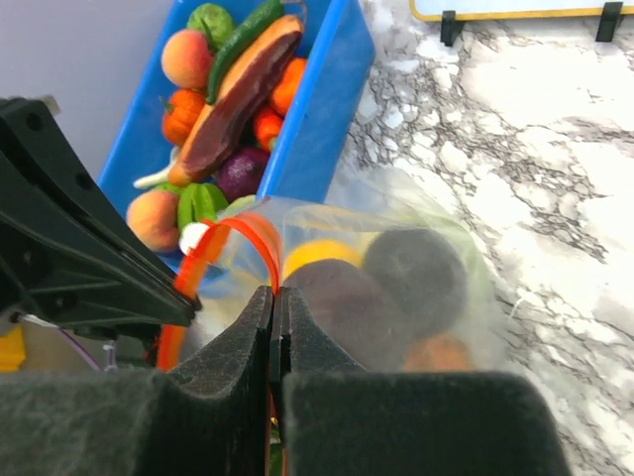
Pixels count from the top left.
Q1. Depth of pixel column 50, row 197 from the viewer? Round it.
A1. 19 cm.

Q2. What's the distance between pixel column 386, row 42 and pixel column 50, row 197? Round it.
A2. It comes to 47 cm.

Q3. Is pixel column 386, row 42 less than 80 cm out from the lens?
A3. yes

